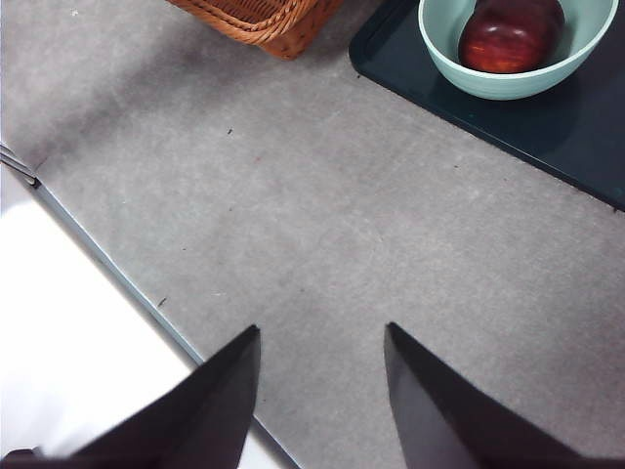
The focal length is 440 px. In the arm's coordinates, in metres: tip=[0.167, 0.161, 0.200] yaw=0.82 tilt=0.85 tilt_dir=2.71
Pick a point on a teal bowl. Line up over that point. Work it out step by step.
Teal bowl: pixel (443, 19)
Going straight down, the gripper lands at: (411, 392)
Error right in the image ~ 0.048 m
Error up in the image ~ 0.252 m
Image right, in the arm's axes = (cos(yaw), sin(yaw)) = (cos(0.82), sin(0.82)) = (0.682, 0.731)
Image up, in the arm's axes = (-sin(yaw), cos(yaw)) = (-0.731, 0.682)
Move = error right * image right + error up * image up = 0.048 * (0.682, 0.731) + 0.252 * (-0.731, 0.682) = (-0.151, 0.207) m
Goal = tip + move = (0.167, 0.161) + (-0.151, 0.207) = (0.016, 0.368) m
Distance to move = sqrt((-0.151)**2 + 0.207**2) = 0.256 m
Lined up before moving (within 0.02 m)? 0.256 >= 0.02, so no
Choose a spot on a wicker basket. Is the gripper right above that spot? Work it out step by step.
Wicker basket: pixel (280, 26)
Going straight down, the gripper lands at: (411, 392)
Error right in the image ~ -0.070 m
Error up in the image ~ 0.255 m
Image right, in the arm's axes = (cos(yaw), sin(yaw)) = (cos(0.82), sin(0.82)) = (0.682, 0.731)
Image up, in the arm's axes = (-sin(yaw), cos(yaw)) = (-0.731, 0.682)
Move = error right * image right + error up * image up = -0.070 * (0.682, 0.731) + 0.255 * (-0.731, 0.682) = (-0.234, 0.123) m
Goal = tip + move = (0.167, 0.161) + (-0.234, 0.123) = (-0.067, 0.284) m
Distance to move = sqrt((-0.234)**2 + 0.123**2) = 0.264 m
Lined up (within 0.02 m)? 0.264 >= 0.02, so no
